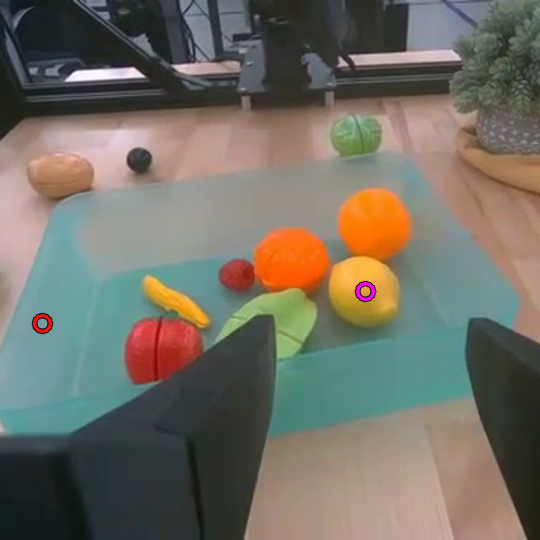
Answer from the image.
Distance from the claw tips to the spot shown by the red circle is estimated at 225 millimeters.
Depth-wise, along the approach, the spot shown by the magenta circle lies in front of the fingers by 177 millimeters.
